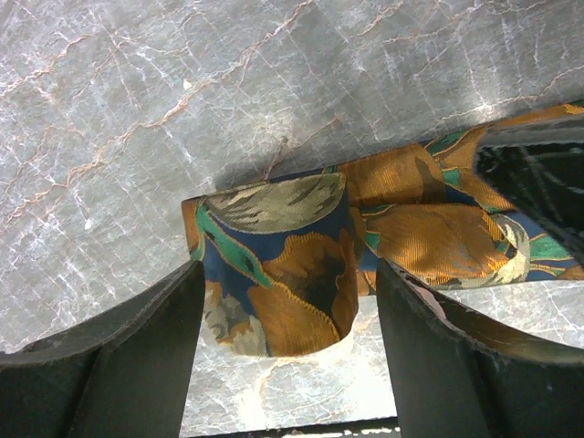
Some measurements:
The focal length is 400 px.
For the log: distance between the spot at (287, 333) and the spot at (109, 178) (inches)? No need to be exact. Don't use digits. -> Six inches
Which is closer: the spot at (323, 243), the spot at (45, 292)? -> The spot at (323, 243)
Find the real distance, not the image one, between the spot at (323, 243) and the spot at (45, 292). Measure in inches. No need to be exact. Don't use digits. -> Nine inches
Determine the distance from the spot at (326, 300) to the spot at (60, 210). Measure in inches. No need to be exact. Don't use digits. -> Seven inches
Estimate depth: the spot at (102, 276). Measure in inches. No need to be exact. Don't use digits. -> Ten inches
